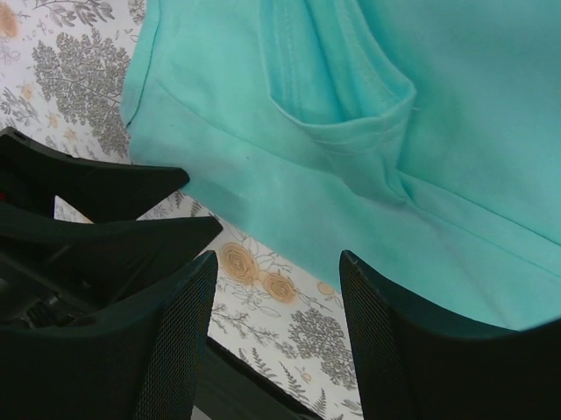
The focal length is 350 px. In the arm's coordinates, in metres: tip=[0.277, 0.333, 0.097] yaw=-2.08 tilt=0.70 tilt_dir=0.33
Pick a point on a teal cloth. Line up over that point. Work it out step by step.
Teal cloth: at (387, 130)
Where the gripper would land: (347, 200)
Error right in the picture ~ 0.029 m
Error up in the picture ~ 0.051 m
Picture right, in the arm's axes = (cos(yaw), sin(yaw)) = (cos(-2.08), sin(-2.08)) = (-0.487, -0.873)
Picture up, in the arm's axes = (-sin(yaw), cos(yaw)) = (0.873, -0.487)
Move = error right * picture right + error up * picture up = 0.029 * (-0.487, -0.873) + 0.051 * (0.873, -0.487) = (0.030, -0.050) m
New position = tip + move = (0.277, 0.333) + (0.030, -0.050) = (0.307, 0.283) m
Distance to move = sqrt(0.030**2 + (-0.050)**2) = 0.058 m
Lined up before the move (within 0.02 m)? 0.058 >= 0.02, so no
